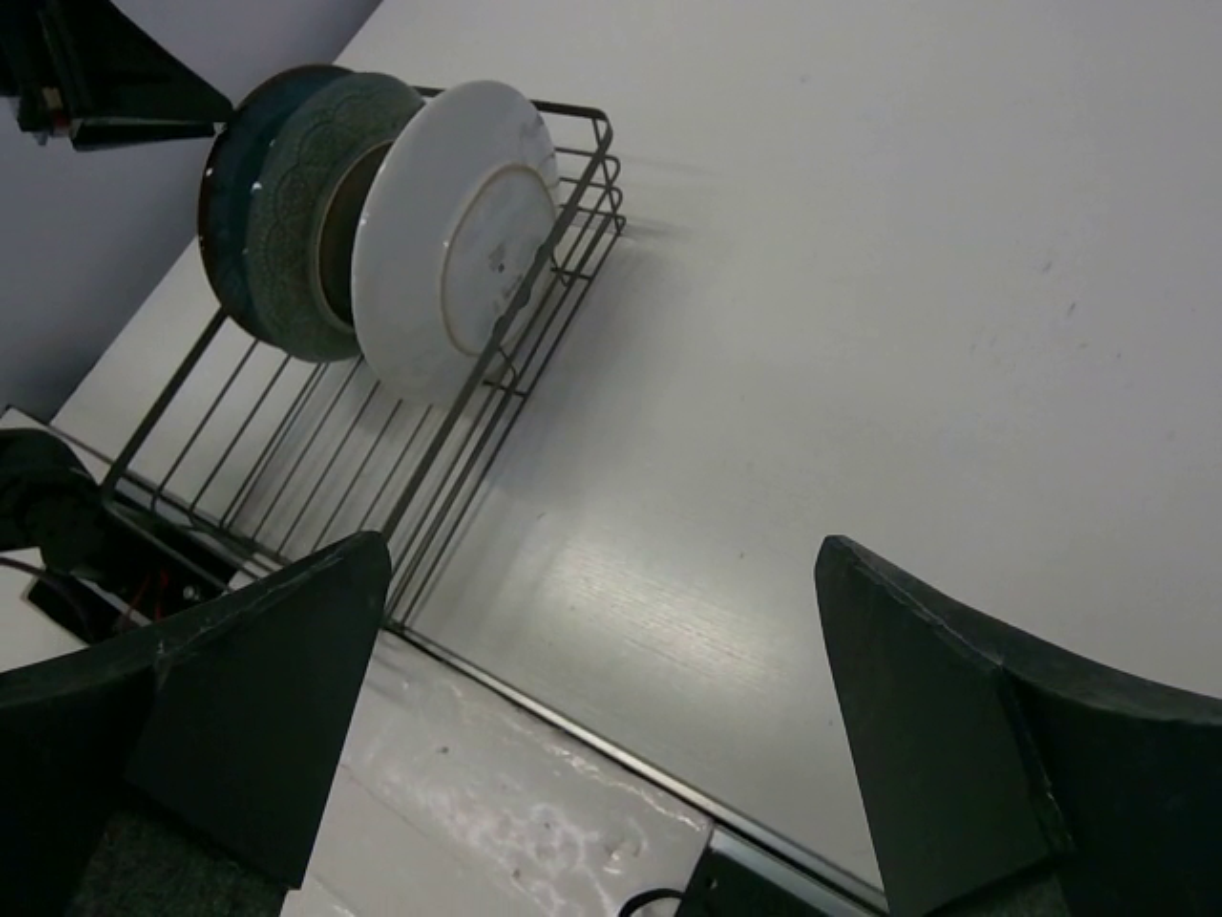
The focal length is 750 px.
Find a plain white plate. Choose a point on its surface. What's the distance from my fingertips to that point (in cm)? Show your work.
Where the fingertips would meet: pixel (598, 549), depth: about 14.9 cm
Plain white plate: pixel (461, 209), depth: about 44.0 cm
Forward = object depth - fingertip depth = 44.0 - 14.9 = 29.1 cm
Right of the fingertips: about -9.2 cm
Down from the fingertips: about -16.3 cm
Distance = sqrt(forward^2 + right^2 + down^2) = sqrt(29.1^2 + (-9.2)^2 + (-16.3)^2) = 34.6 cm
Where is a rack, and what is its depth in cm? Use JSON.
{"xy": [294, 453], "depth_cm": 62.2}
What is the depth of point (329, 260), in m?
0.50
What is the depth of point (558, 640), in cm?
48.6
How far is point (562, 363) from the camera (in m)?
0.58
